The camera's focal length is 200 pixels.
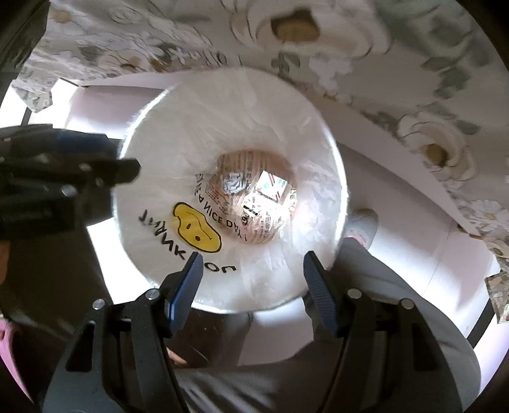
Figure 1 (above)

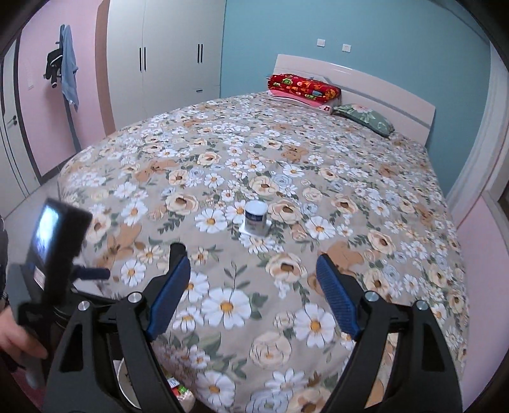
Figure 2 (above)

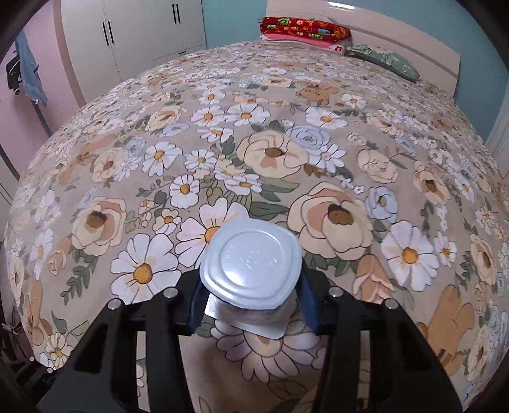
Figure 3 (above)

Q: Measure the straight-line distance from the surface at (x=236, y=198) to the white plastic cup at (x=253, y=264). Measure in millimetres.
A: 115 mm
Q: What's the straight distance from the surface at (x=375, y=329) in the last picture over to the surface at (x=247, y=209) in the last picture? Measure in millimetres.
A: 148 mm
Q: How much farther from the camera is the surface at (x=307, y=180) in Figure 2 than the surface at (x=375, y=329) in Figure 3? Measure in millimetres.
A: 555 mm
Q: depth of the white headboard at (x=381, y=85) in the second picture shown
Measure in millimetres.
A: 1285 mm
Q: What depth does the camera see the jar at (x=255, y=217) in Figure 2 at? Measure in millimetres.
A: 404 mm
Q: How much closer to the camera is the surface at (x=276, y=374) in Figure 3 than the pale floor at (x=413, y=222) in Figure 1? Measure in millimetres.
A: 282 mm
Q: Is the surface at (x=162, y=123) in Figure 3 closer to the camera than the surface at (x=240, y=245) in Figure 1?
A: yes
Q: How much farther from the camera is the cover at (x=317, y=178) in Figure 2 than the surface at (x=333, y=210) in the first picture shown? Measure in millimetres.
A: 465 mm
